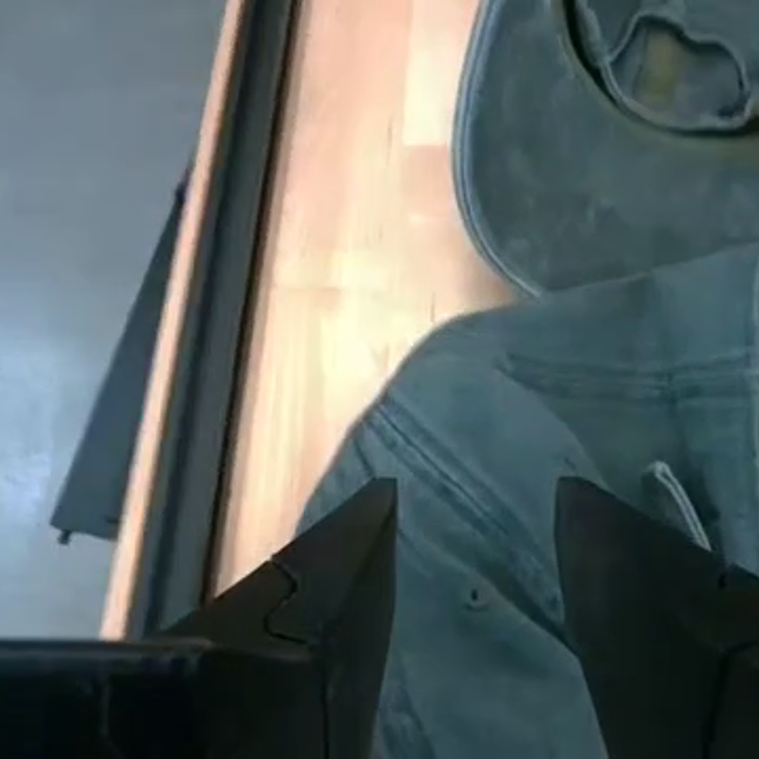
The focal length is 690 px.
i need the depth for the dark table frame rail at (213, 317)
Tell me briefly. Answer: That's 24.7 cm.
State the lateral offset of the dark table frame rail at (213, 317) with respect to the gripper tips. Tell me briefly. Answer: It's 8.5 cm to the left.
